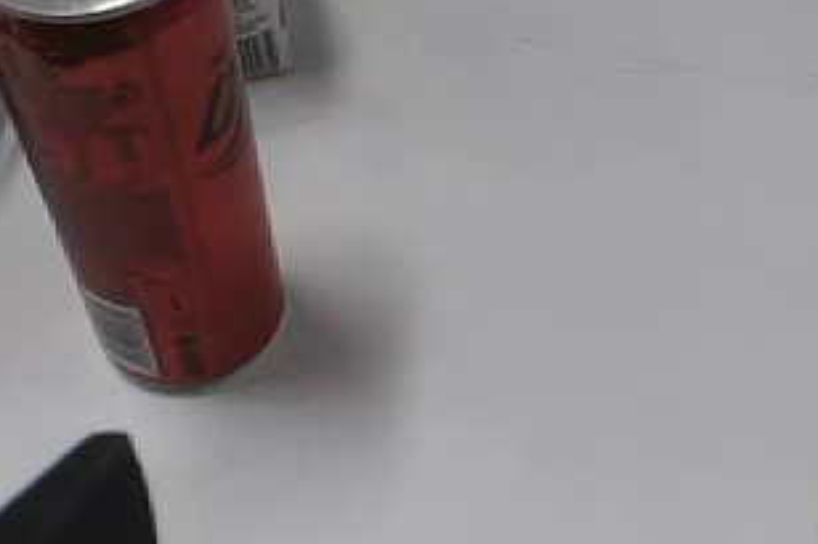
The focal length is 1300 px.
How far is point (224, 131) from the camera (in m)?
0.310
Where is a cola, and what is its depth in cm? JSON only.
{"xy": [131, 134], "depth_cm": 28.8}
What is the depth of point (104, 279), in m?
0.330
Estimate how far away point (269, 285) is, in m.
0.368
